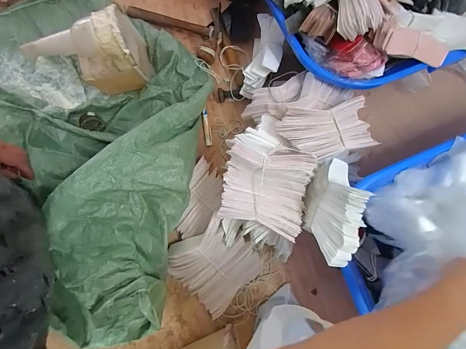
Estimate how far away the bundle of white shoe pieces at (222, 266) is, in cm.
51.3
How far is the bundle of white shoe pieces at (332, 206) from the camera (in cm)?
41.6
